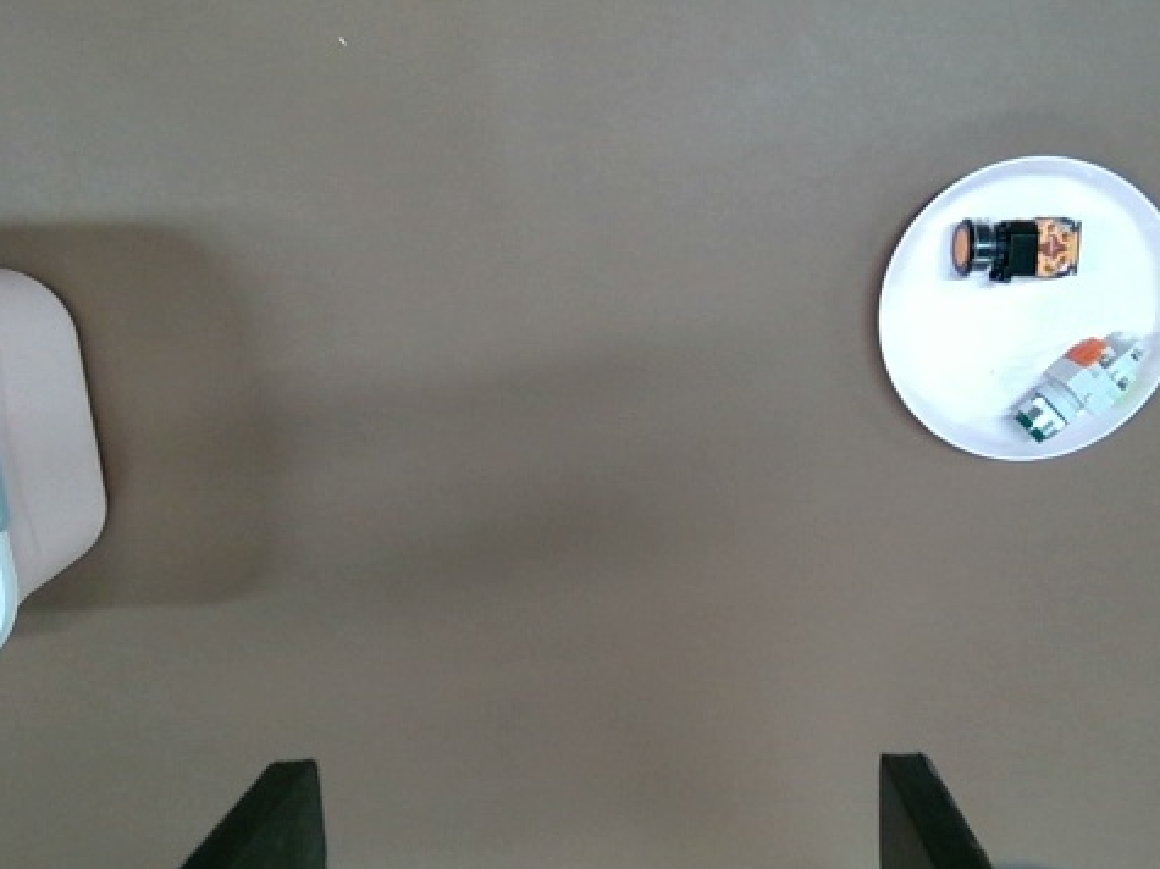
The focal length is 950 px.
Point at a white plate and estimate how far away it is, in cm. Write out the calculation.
Location: (968, 342)
Opposite edges: (921, 420), (1144, 197)
Size in the image = √((1144 - 921)² + (420 - 197)²) = 315 px
Actual size ≈ 18.6 cm
Depth = focal length × actual size / size in the image = 950 × 18.6 / 315 = 56.1 cm
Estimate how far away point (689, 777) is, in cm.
67.0
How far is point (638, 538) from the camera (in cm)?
63.0
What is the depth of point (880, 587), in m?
0.634
